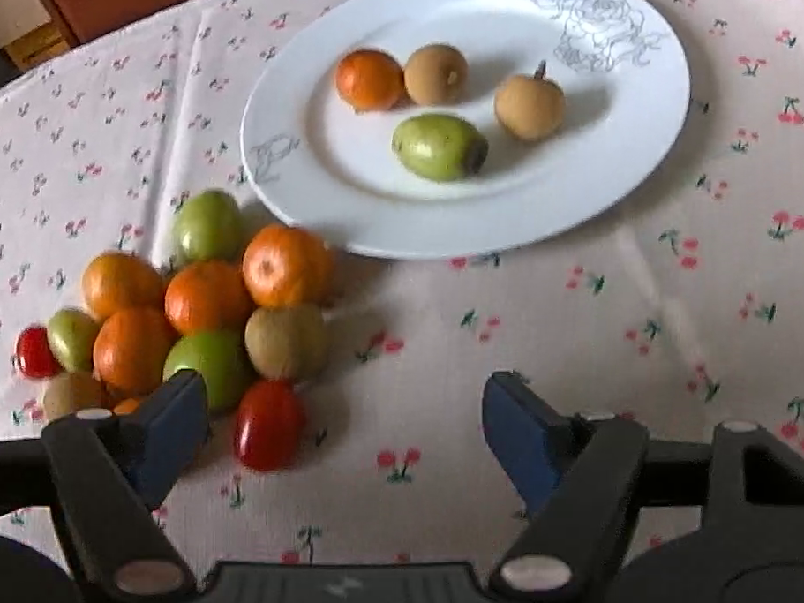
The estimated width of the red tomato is 0.022 m.
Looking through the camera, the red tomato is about 0.200 m away.
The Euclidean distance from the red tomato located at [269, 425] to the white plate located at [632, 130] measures 0.175 m.
